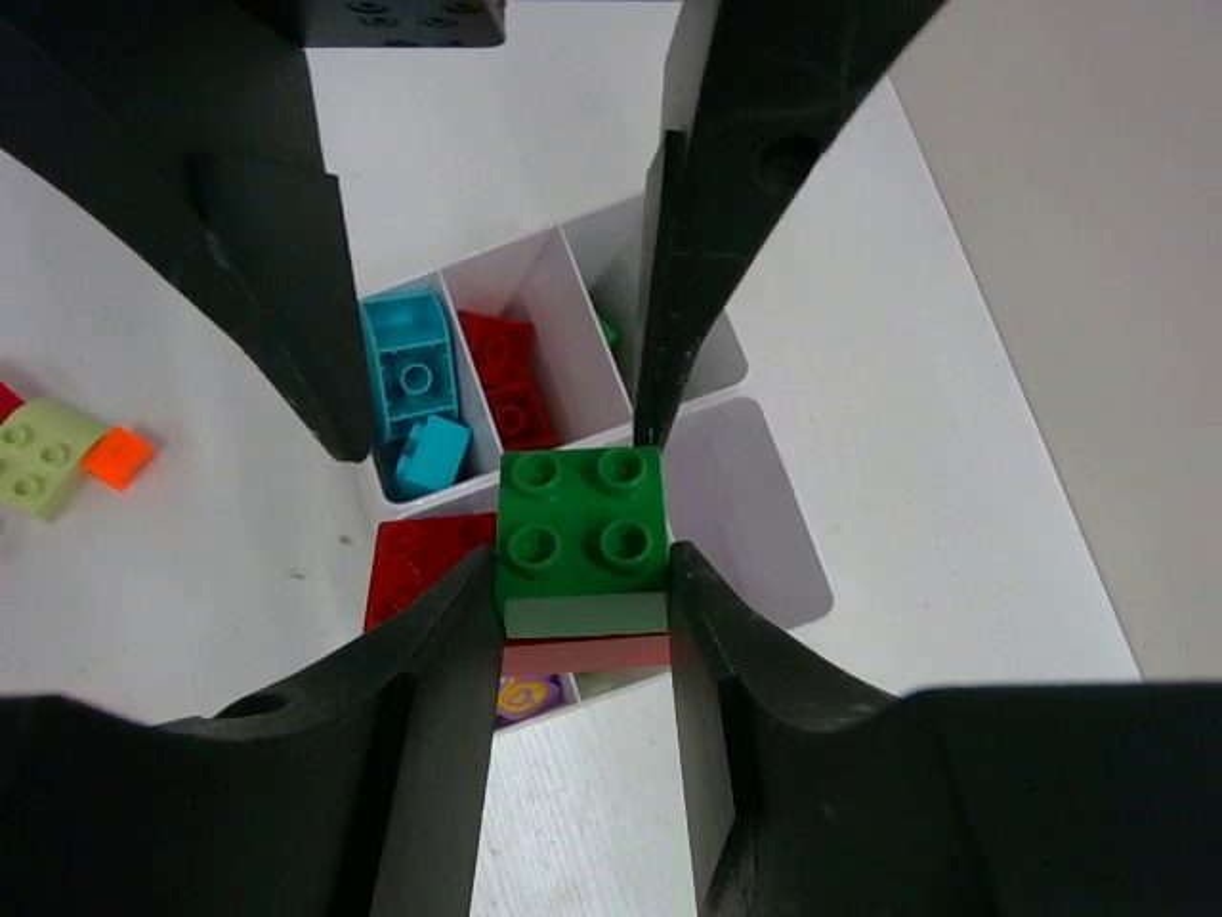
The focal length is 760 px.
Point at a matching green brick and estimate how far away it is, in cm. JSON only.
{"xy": [583, 539], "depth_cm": 14.0}
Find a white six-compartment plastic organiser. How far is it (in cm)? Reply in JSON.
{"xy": [732, 505], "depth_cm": 33.7}
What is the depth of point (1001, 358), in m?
0.561
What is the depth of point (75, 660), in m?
0.310
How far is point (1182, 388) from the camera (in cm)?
45.4
